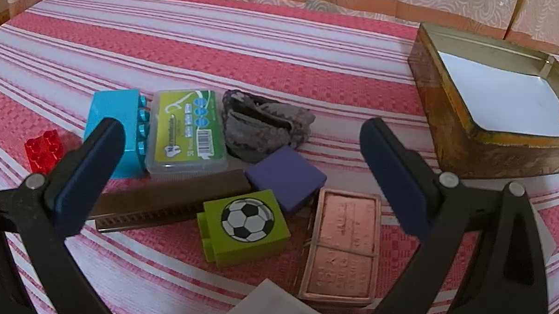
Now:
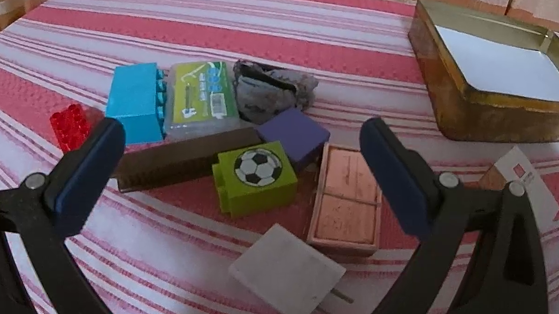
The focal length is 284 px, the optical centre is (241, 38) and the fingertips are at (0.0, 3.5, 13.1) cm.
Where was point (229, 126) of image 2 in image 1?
[216, 168]
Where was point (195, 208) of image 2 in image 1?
[178, 254]
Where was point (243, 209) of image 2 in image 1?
[230, 261]
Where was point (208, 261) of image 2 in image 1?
[192, 311]
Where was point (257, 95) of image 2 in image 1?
[247, 132]
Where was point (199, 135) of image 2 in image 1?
[183, 176]
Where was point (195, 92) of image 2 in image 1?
[180, 126]
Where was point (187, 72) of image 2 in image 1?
[171, 102]
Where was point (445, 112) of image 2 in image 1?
[446, 148]
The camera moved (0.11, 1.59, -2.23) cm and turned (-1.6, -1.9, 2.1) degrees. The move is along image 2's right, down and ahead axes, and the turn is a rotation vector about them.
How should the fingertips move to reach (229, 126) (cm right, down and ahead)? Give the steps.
In image 1: (216, 168)
Lens distortion: too large to triangulate
Depth ≈ 18.7 cm
Right of the camera ≈ -0.8 cm
Down from the camera ≈ 6.0 cm
From the fingertips = (right, down, depth) - fingertips = (-0.8, 6.0, 18.7) - (0.0, 3.5, 13.1) = (-0.8, 2.5, 5.6) cm
Between the fingers? no
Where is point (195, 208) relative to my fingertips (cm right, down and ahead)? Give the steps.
In image 1: (178, 254)
Lens distortion: too large to triangulate
Depth ≈ 15.1 cm
Right of the camera ≈ -2.8 cm
Down from the camera ≈ 10.5 cm
From the fingertips = (right, down, depth) - fingertips = (-2.8, 10.5, 15.1) - (0.0, 3.5, 13.1) = (-2.8, 7.0, 2.0) cm
Between the fingers? no
